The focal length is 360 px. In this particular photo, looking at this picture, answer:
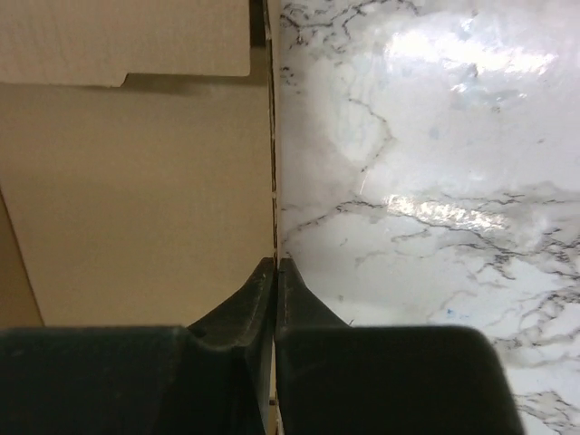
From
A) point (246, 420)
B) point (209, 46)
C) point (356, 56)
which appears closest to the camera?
point (246, 420)

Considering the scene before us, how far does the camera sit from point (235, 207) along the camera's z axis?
0.507ft

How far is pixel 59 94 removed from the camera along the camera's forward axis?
0.145 metres

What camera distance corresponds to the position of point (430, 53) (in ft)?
0.404

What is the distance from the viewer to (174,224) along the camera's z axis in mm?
161

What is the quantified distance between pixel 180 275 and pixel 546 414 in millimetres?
194

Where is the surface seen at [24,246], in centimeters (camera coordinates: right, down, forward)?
(-13.3, 1.4, 17.5)

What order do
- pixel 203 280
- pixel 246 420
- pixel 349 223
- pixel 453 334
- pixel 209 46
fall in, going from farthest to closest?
pixel 203 280
pixel 349 223
pixel 209 46
pixel 246 420
pixel 453 334

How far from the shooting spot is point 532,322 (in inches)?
6.20

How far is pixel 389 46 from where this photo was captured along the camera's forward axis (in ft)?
0.407

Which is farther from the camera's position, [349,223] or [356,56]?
[349,223]

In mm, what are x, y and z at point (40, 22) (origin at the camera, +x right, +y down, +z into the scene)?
(-72, -56, 100)

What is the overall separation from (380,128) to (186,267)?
10.8 centimetres

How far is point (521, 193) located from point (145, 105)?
0.502ft

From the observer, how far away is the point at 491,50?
12.0 centimetres

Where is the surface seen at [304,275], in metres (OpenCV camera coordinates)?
(0.005, 0.026, 0.163)

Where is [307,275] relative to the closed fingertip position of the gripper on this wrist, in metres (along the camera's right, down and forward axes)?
(0.013, 0.006, 0.014)

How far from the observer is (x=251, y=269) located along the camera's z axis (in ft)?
0.542

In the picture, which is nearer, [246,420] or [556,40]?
[246,420]

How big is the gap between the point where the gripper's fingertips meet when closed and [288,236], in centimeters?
1.5

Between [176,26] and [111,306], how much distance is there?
0.481 feet

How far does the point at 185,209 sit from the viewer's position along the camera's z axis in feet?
0.518

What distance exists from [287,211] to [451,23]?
91 mm

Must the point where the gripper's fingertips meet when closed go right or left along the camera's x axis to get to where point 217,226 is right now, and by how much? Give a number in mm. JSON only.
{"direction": "left", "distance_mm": 27}

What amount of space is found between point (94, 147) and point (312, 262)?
10.7cm

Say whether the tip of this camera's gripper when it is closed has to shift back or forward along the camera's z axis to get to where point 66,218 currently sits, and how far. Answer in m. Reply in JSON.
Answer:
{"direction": "forward", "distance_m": 0.018}

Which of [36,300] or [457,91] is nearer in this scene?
[457,91]
